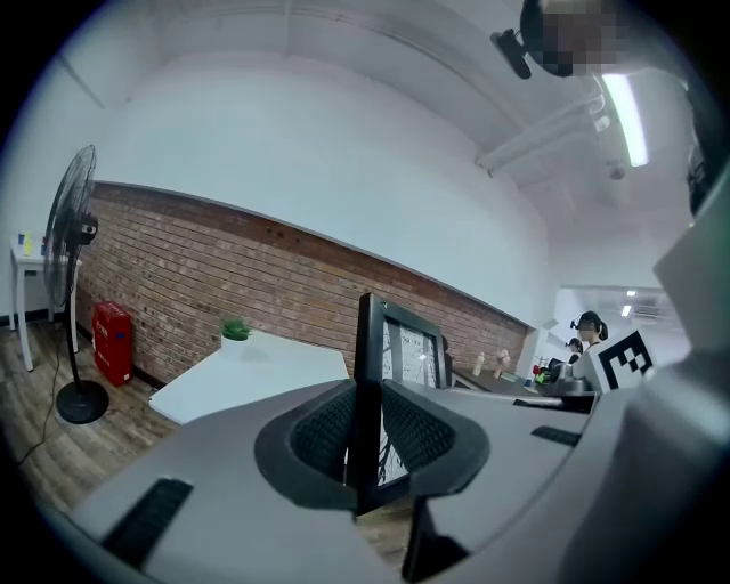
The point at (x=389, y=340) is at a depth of 12.7 cm.
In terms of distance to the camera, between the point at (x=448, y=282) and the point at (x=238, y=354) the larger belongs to the point at (x=448, y=282).
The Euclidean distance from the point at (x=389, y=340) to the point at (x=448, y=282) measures 126.9 cm.
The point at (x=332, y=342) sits 112.1 cm from the camera.
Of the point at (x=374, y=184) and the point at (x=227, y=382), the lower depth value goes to the point at (x=227, y=382).
